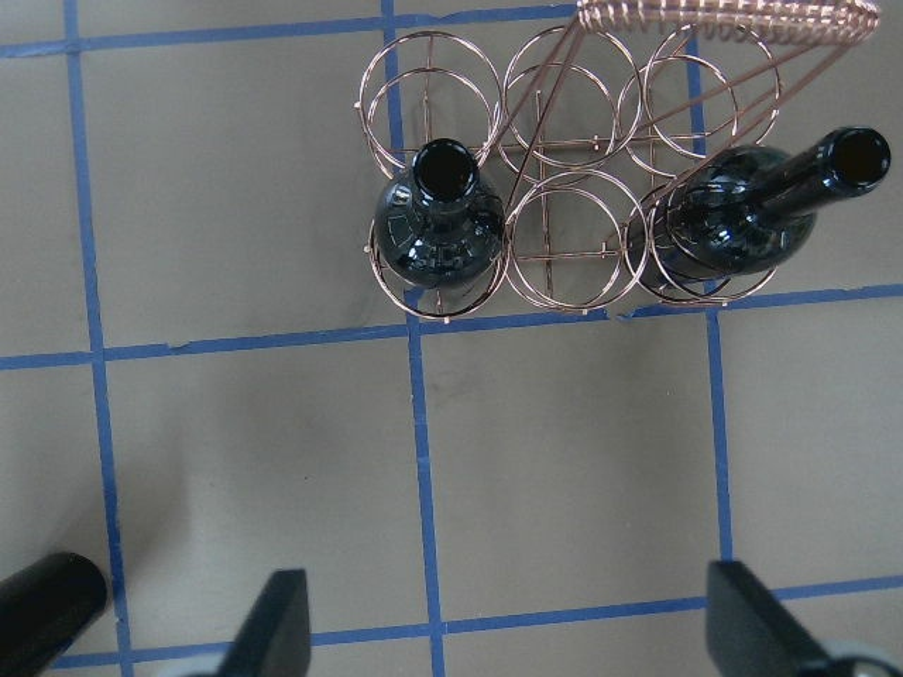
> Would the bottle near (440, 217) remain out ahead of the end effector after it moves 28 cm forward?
no
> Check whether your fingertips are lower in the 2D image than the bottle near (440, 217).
Yes.
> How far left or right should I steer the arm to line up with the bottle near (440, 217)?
Should be 0.7 in to the left.
